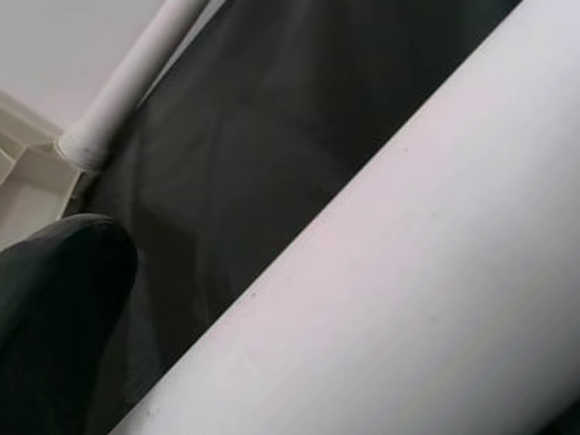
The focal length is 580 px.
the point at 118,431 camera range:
3 inches
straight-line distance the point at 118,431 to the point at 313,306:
1 inch
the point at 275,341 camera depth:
3 inches
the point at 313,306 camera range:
3 inches
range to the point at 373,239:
3 inches
